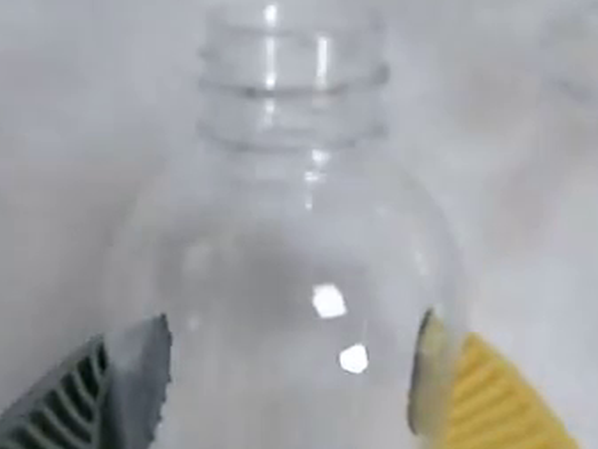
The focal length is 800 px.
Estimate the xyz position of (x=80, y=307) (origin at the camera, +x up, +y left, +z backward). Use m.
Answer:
(-0.015, 0.039, -0.142)

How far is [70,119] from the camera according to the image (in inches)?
5.22

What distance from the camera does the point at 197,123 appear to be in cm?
13.6

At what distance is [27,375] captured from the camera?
144 millimetres

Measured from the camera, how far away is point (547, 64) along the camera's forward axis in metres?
0.136

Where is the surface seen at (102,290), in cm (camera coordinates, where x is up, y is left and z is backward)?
(-1.2, 3.5, -14.1)

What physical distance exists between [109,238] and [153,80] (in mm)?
29

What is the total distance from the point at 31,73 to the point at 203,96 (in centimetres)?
2.9

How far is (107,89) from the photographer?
5.18 inches

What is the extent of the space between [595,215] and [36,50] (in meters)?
0.100

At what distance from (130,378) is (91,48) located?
0.055 meters

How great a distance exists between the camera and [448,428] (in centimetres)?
13.1

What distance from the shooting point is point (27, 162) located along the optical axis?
13.4 cm

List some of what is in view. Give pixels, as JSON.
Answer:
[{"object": "clear bottle", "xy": [288, 174]}]

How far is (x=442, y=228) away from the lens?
0.464ft
